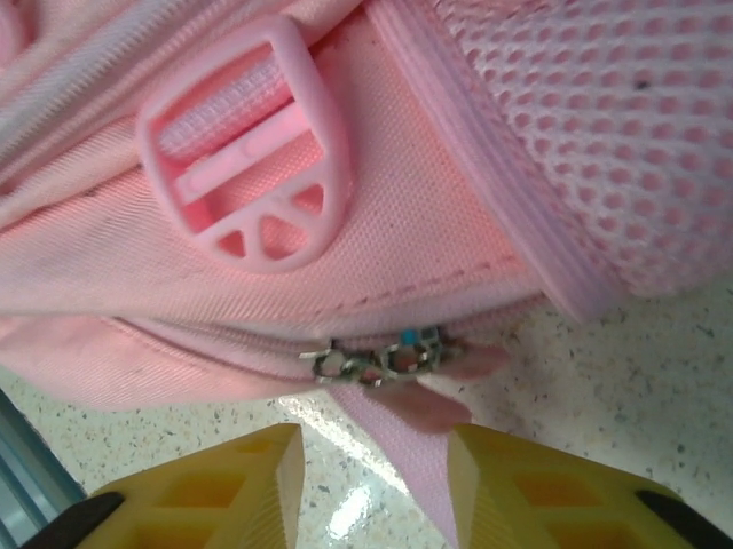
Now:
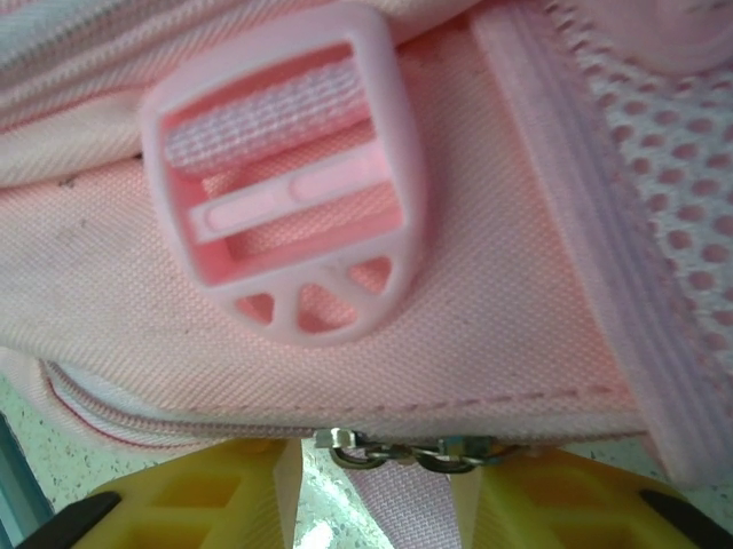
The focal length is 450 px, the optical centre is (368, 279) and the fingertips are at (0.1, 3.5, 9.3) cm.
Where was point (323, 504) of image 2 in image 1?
[353, 472]
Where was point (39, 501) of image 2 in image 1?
[69, 485]
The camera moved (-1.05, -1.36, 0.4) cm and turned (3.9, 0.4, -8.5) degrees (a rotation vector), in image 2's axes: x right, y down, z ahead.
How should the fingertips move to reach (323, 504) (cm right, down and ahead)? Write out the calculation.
Match in image 1: (353, 472)
Lens distortion: small
With the camera's turn undone = (353, 472) rotated by (-3.9, -0.4, 8.5) degrees = (318, 505)
Shift in x = 318 − 323 = -5 px, too small to triangulate
Estimated depth ≈ 18.3 cm
Right of the camera ≈ -1.8 cm
Down from the camera ≈ 9.3 cm
From the fingertips = (right, down, depth) − fingertips = (-1.8, 9.3, 18.3) − (0.1, 3.5, 9.3) = (-1.9, 5.8, 9.0) cm
Is that point where the fingertips would close? no
